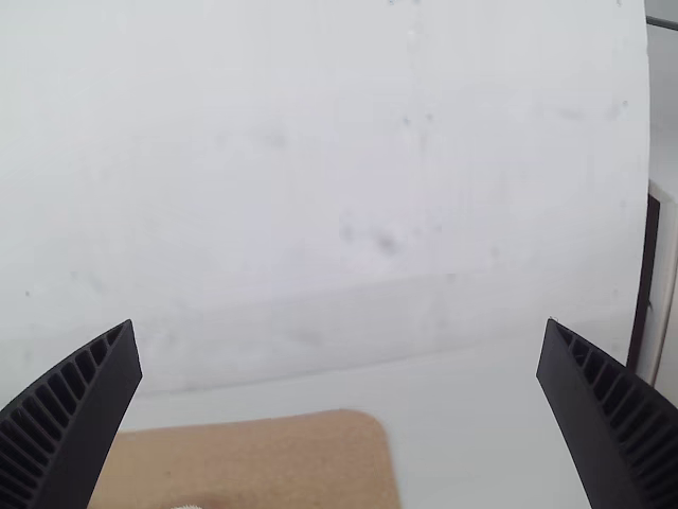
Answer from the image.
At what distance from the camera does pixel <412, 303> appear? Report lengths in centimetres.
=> 79 cm
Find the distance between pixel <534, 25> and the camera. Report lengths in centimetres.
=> 61 cm
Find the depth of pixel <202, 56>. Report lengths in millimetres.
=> 596 mm
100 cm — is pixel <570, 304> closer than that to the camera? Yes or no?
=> Yes
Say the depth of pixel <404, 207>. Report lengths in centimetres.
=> 72 cm
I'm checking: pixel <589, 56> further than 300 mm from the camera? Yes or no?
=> Yes
